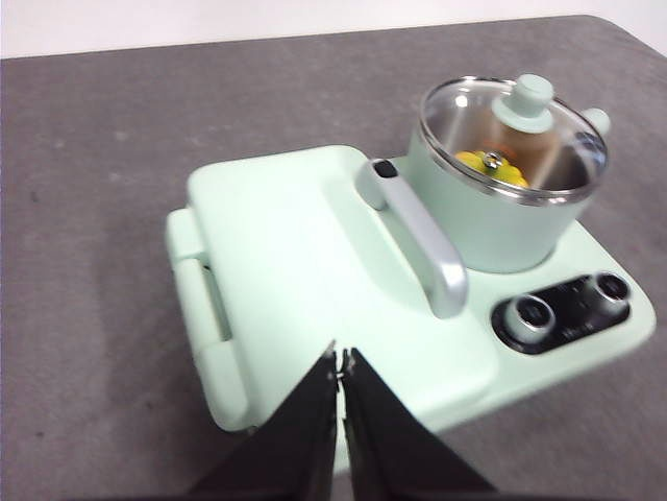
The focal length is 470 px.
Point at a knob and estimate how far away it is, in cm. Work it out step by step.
Location: (528, 315)
Opposite edges: (511, 335), (545, 301)
Apparent span = √((545 - 511)² + (335 - 301)²) = 48 px
Actual span ≈ 3.8 cm
Distance from the camera = focal length · actual span / apparent span = 470 · 3.8 / 48 = 37.2 cm
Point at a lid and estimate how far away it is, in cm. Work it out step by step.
Location: (503, 135)
Opposite edges: (424, 139), (602, 139)
Apparent span = 602 - 424 = 178 px
Actual span ≈ 15.3 cm
Distance from the camera = focal length · actual span / apparent span = 470 · 15.3 / 178 = 40.4 cm
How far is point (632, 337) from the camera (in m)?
0.383
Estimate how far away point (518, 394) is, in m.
0.342
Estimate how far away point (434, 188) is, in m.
0.381
